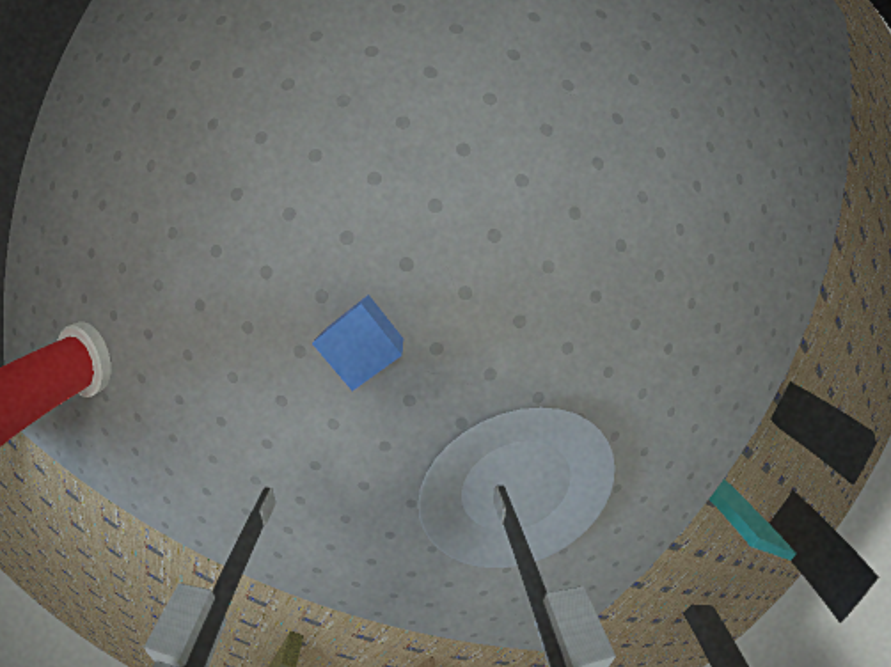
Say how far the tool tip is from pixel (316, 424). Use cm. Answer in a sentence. The straight-line distance between the gripper tips and pixel (316, 424) is 20.6 cm.
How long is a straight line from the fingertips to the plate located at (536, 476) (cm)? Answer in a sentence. Distance from the claw tips to the plate located at (536, 476) is estimated at 25.9 cm.
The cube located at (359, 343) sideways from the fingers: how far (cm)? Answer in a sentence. The lateral offset of the cube located at (359, 343) from the gripper fingertips is 2.2 cm to the left.
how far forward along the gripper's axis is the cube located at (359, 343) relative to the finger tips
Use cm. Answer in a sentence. The remaining forward travel before the fingers are even with the cube located at (359, 343) is 13.1 cm.
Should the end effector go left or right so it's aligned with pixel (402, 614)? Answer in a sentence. Measured against the claw, pixel (402, 614) lies right.
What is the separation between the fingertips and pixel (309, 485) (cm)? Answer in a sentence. Pixel (309, 485) sits 24.5 cm from the gripper's fingertips.
